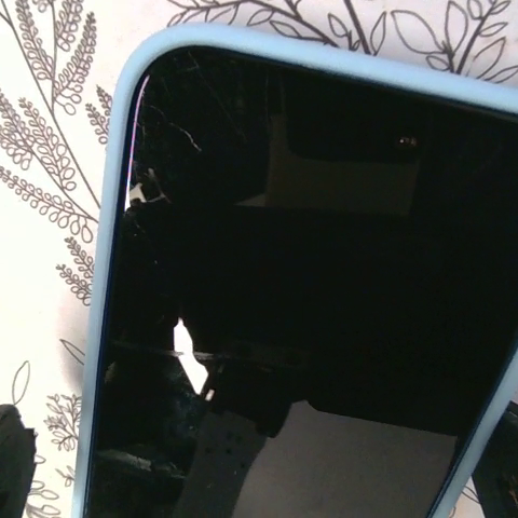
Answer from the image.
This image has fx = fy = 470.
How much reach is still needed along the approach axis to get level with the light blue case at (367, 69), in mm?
7 mm.
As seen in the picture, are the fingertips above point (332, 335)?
No.
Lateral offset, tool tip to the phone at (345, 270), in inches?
0.6 in to the right.
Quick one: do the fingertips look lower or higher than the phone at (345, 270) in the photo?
Lower.
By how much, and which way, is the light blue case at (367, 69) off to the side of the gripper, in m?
0.017 m to the right.
